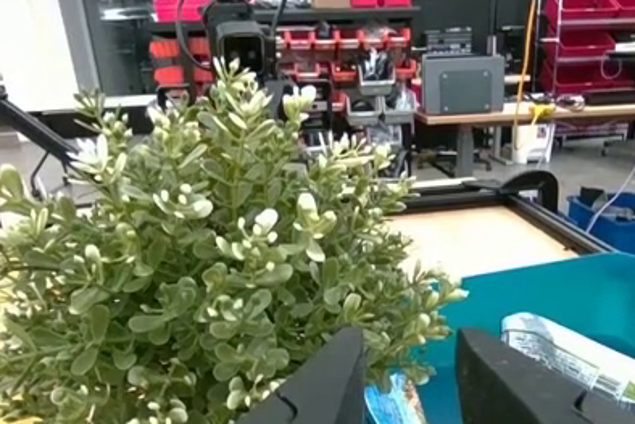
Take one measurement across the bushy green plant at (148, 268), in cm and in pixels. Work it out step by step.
Real span ≈ 15.0 cm
Edges: (3, 309), (405, 196)
Apparent span = √((405 - 3)² + (309 - 196)²) = 418 px
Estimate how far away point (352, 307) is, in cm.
16.8
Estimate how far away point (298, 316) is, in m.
0.166
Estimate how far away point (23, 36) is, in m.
4.017
